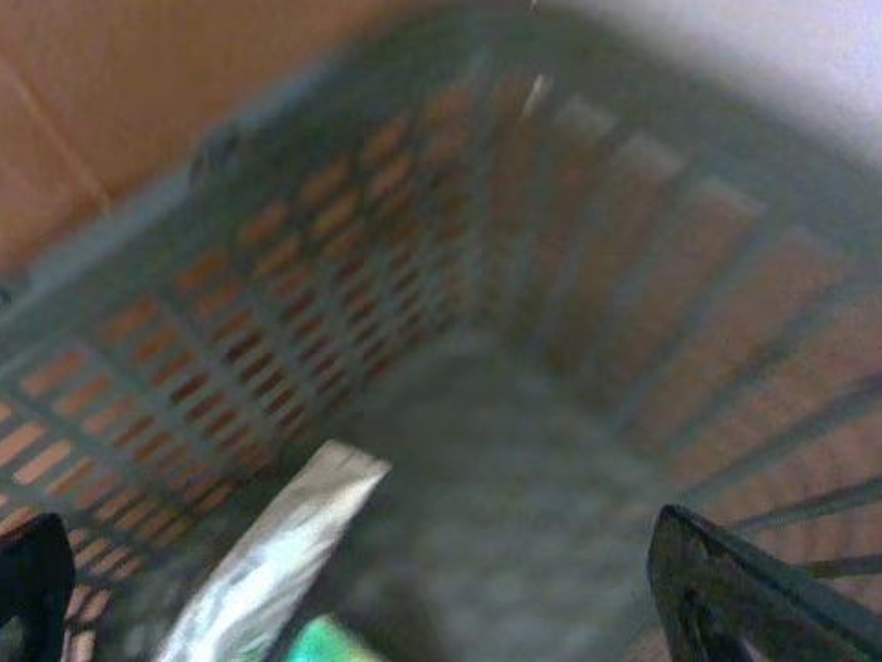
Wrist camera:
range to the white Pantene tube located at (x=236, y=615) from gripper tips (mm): 287
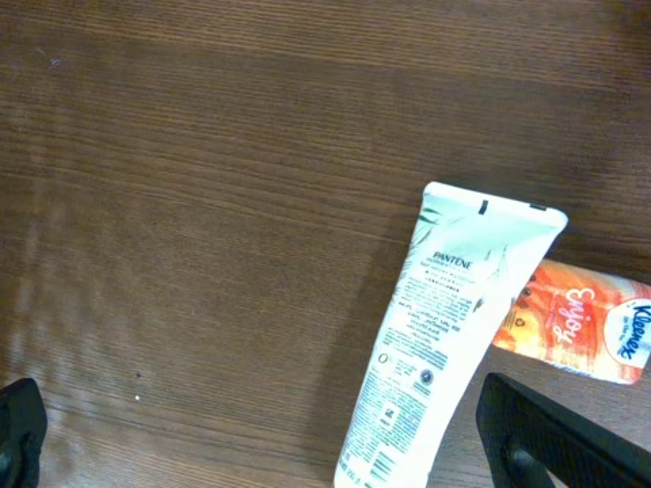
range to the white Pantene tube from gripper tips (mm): 183
